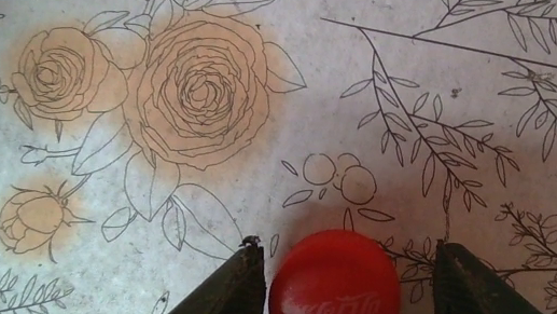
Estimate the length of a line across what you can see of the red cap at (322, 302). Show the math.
Real size ≈ 2.8 cm
Edge pixels: (268, 302), (400, 302)
Size in pixels = 400 - 268 = 132 px
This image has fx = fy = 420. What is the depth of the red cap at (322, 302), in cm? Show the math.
Distance = focal length * real size / size in pixels = 420 * 2.8 / 132 = 8.9 cm
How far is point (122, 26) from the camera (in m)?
0.114
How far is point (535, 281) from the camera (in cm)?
9.7
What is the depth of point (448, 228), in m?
0.101
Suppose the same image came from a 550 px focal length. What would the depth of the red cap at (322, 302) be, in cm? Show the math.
Distance = focal length * real size / size in pixels = 550 * 2.8 / 132 = 11.7 cm
